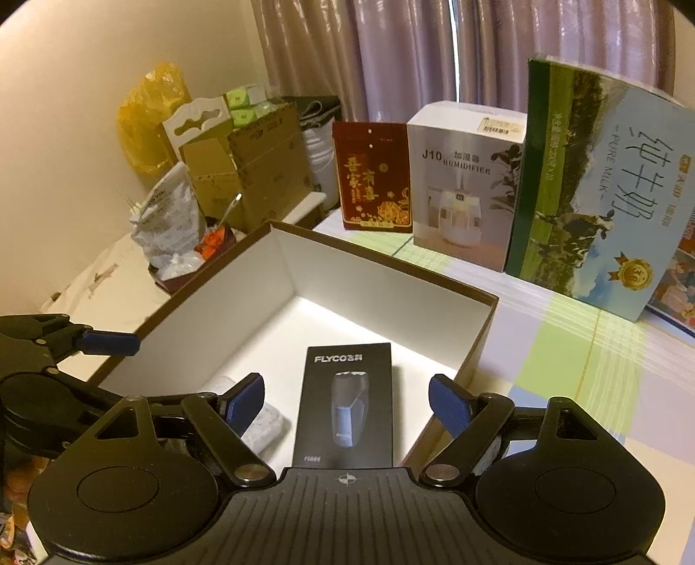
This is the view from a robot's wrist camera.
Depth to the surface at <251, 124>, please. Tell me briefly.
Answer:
0.900 meters, roughly.
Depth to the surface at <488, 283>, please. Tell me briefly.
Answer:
0.376 meters, roughly.
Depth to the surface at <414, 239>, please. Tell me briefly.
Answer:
0.439 meters, roughly.
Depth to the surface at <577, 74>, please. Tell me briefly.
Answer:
0.170 meters, roughly.
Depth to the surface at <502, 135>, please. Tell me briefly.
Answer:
0.271 meters, roughly.
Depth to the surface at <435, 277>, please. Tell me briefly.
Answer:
0.241 meters, roughly.
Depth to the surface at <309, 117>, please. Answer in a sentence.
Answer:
Its depth is about 1.146 meters.
